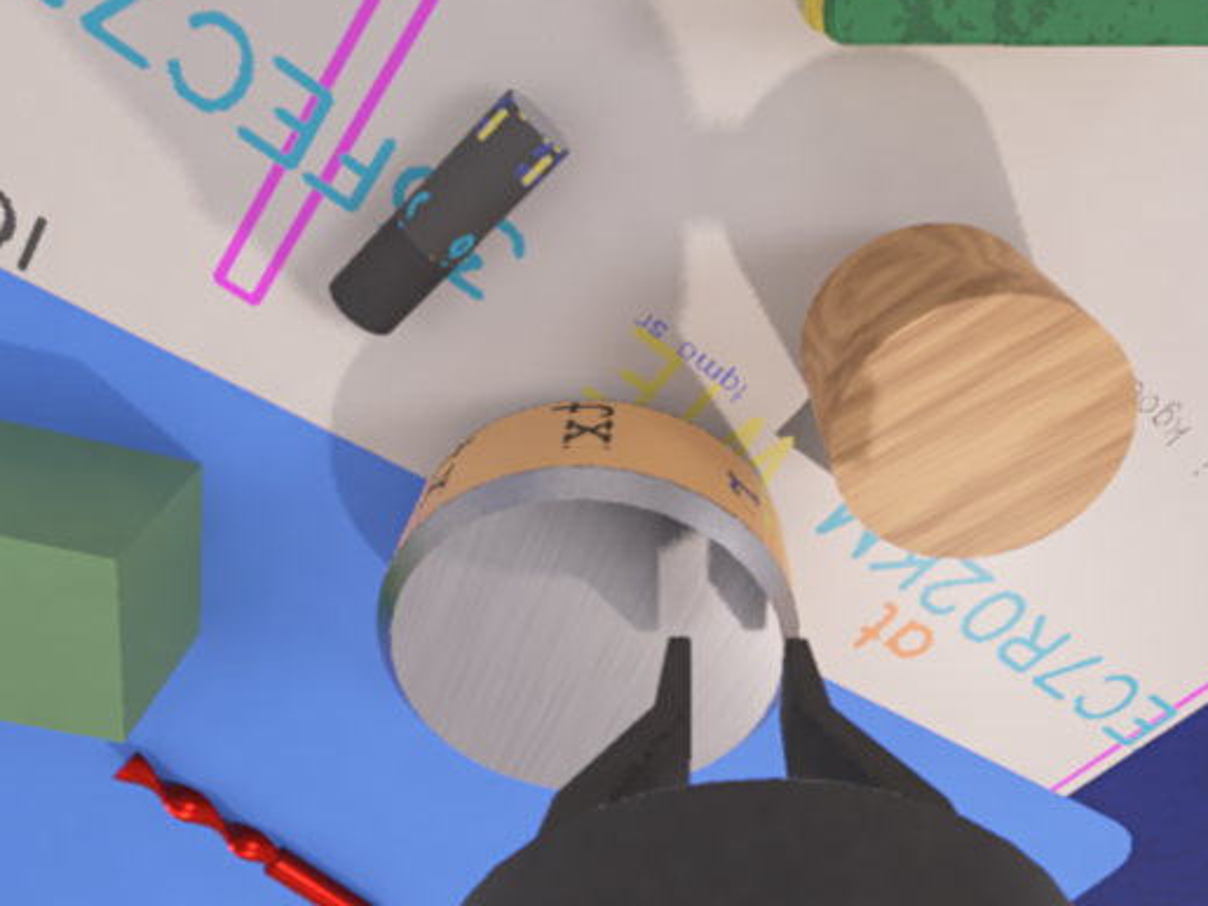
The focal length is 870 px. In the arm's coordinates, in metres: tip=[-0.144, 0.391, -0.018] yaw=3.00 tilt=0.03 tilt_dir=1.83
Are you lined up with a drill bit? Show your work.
Drill bit: at (256, 848)
Spot straight below the gripper: (731, 630)
Offset right in the picture ≈ -0.129 m
Offset up in the picture ≈ -0.109 m
Picture right, in the arm's axes = (cos(yaw), sin(yaw)) = (cos(3.00), sin(3.00)) = (-0.990, 0.141)
Picture up, in the arm's axes = (-sin(yaw), cos(yaw)) = (-0.141, -0.990)
Move = offset right * picture right + offset up * picture up = -0.129 * (-0.990, 0.141) + (-0.109) * (-0.141, -0.990) = (0.143, 0.090) m
New position = tip + move = (-0.144, 0.391) + (0.143, 0.090) = (-0.001, 0.481) m
Distance to move = sqrt(0.143^2 + 0.090^2) = 0.169 m
Lined up (within 0.02 m)? 0.169 >= 0.02, so no
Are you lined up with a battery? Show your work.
Battery: at (449, 214)
Spot straight below the gripper: (731, 630)
Offset right in the picture ≈ -0.050 m
Offset up in the picture ≈ 0.074 m
Picture right, in the arm's axes = (cos(yaw), sin(yaw)) = (cos(3.00), sin(3.00)) = (-0.990, 0.141)
Picture up, in the arm's axes = (-sin(yaw), cos(yaw)) = (-0.141, -0.990)
Move = offset right * picture right + offset up * picture up = -0.050 * (-0.990, 0.141) + 0.074 * (-0.141, -0.990) = (0.039, -0.080) m
New position = tip + move = (-0.144, 0.391) + (0.039, -0.080) = (-0.105, 0.311) m
Distance to move = sqrt(0.039^2 + (-0.080)^2) = 0.089 m
Lined up (within 0.02 m)? 0.089 >= 0.02, so no
